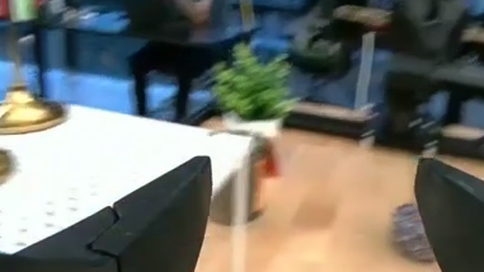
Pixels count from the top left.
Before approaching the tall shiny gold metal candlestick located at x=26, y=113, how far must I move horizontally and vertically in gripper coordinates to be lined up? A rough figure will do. 20 cm left, 6 cm down.
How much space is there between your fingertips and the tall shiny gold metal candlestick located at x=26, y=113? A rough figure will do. 29 cm.
